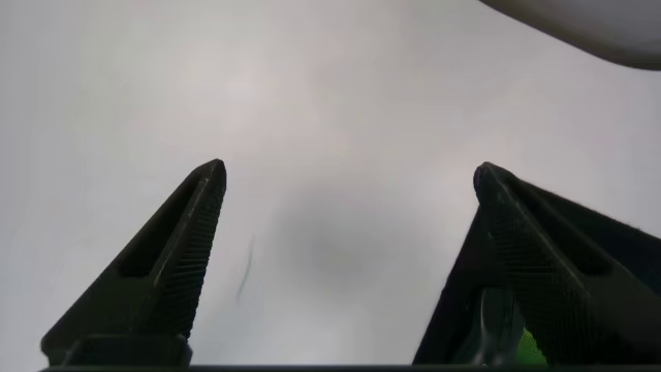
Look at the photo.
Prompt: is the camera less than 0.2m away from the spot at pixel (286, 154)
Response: nope

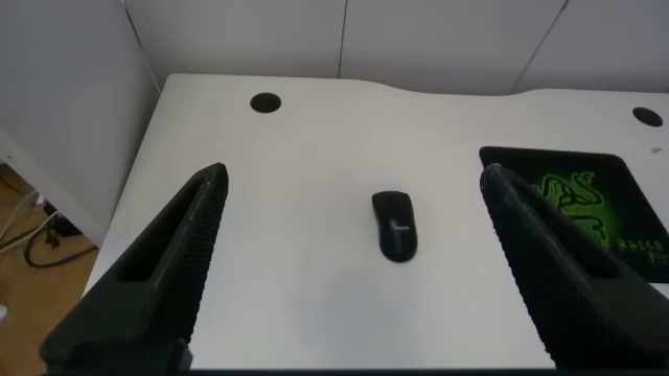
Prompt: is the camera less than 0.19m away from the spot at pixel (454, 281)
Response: nope

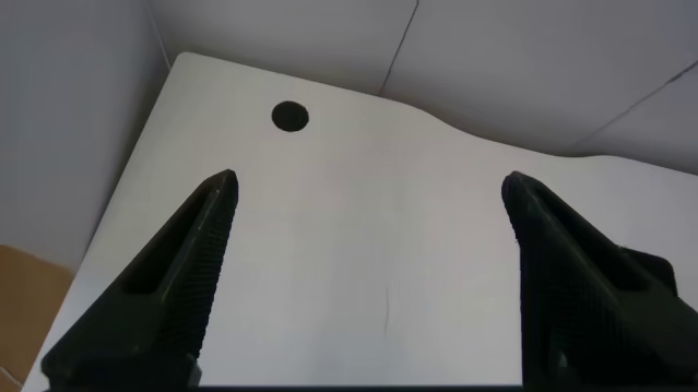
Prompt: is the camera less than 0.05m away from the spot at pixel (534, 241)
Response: nope

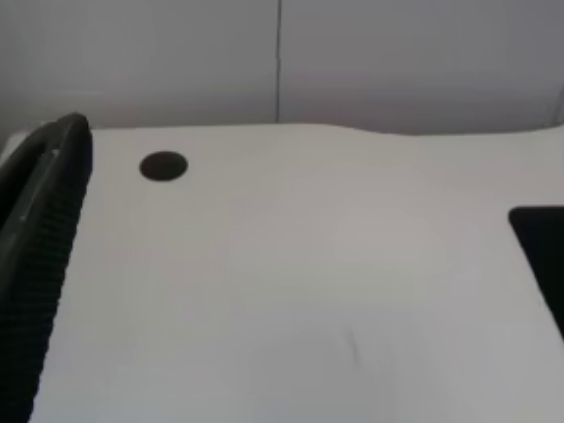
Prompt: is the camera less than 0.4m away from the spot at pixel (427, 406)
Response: nope

